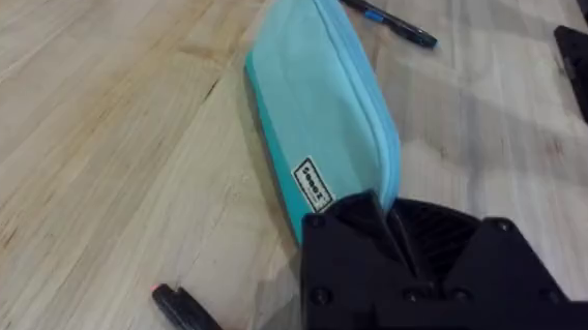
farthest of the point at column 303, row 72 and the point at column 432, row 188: the point at column 432, row 188
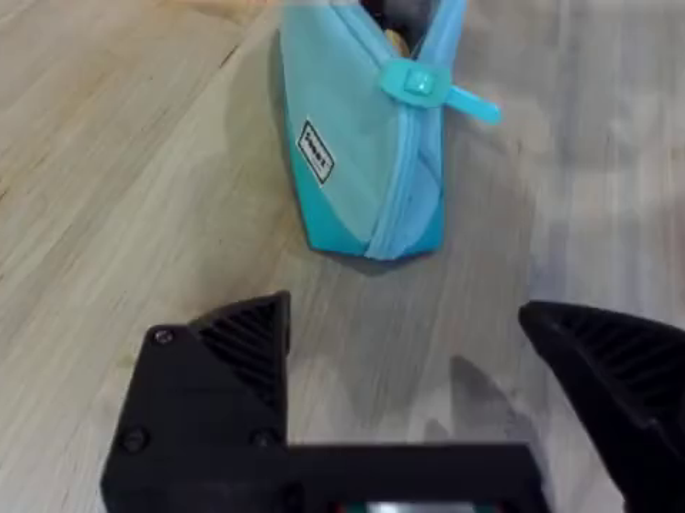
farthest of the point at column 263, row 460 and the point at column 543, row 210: the point at column 543, row 210
